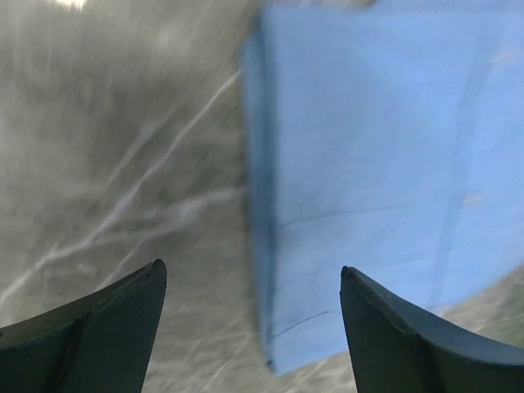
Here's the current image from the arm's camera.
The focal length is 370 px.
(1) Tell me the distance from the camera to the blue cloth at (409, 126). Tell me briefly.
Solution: Roughly 194 millimeters.
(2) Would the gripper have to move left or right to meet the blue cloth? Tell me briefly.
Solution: Looks like right.
